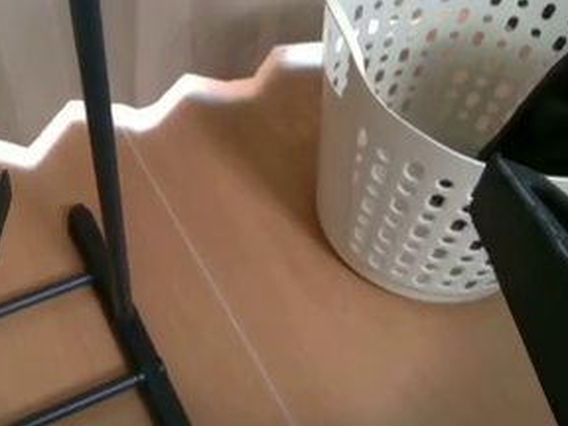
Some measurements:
Along the camera's viewing axis, the point at 448,109 is 41.6 inches out.
Along the camera's viewing axis, the point at 160,22 is 37.7 inches out.
Along the camera's viewing axis, the point at 476,375 is 34.7 inches out.
Along the camera's viewing axis, the point at 342,184 is 32.9 inches out.
Along the camera's viewing axis, the point at 413,95 is 41.0 inches out.
